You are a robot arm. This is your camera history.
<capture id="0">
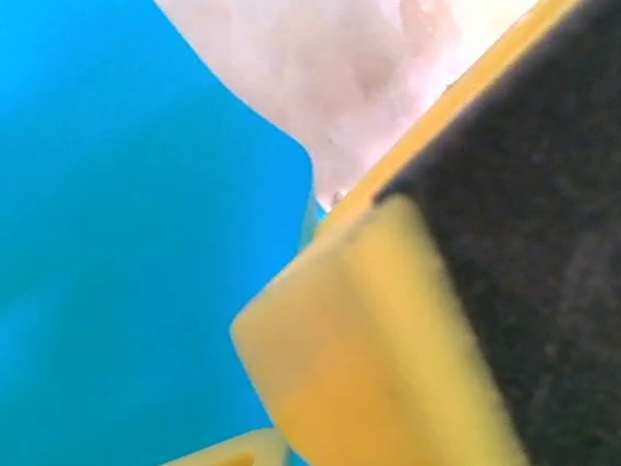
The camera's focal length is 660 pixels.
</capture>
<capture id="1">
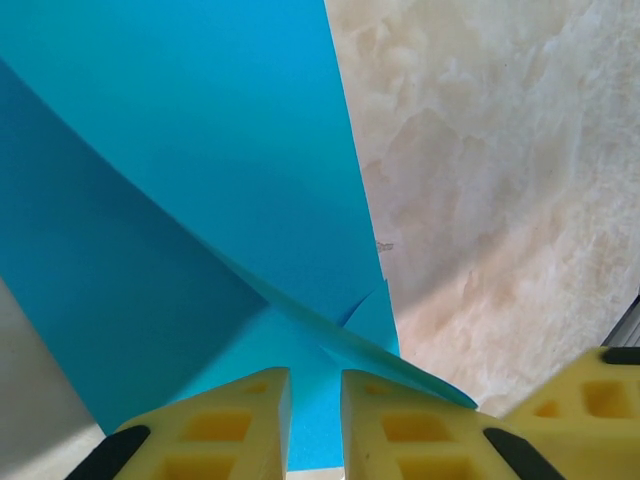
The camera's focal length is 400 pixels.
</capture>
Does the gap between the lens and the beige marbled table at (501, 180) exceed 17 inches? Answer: No
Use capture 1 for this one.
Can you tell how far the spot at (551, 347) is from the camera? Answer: Around 11.6 inches
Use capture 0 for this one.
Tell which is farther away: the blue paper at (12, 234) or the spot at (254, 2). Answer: The spot at (254, 2)
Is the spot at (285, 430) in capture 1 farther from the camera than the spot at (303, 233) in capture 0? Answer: No
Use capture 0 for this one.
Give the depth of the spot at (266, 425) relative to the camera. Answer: Around 4.8 inches
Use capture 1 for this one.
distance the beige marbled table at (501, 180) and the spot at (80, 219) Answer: Around 7.2 inches
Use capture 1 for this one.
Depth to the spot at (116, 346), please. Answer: Around 3.5 inches
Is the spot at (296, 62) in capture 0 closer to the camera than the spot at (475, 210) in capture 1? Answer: Yes
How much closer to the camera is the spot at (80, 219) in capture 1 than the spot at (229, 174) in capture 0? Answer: 1.8 inches
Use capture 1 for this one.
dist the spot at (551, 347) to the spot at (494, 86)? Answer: Around 8.5 inches
